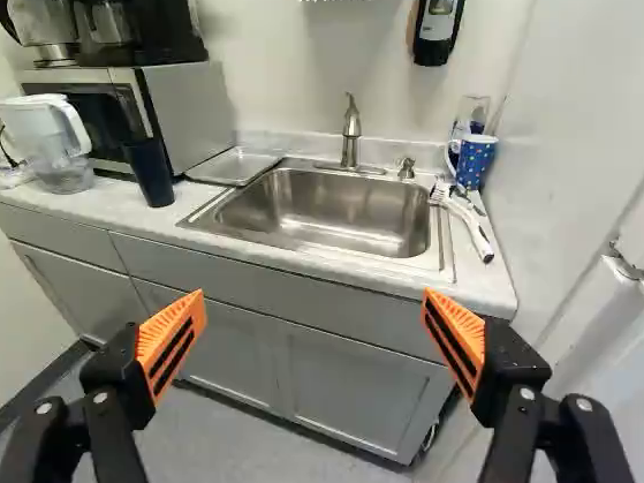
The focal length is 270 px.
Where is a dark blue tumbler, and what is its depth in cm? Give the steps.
Pixel: (149, 173)
Endpoints: (140, 139), (162, 206)
Span in the image = sqrt((162 - 140)^2 + (206 - 139)^2) = 71 px
Physical span ≈ 16.9 cm
Depth = focal length * physical span / span in the image = 270 * 16.9 / 71 = 64.3 cm
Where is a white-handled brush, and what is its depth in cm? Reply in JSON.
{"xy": [464, 216], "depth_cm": 64.0}
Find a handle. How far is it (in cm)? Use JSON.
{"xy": [452, 158], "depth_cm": 81.4}
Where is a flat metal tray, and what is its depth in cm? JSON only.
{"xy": [233, 165], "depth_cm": 94.4}
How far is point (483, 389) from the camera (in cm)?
11.6
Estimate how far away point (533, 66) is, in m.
0.566
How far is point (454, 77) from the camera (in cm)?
78.1
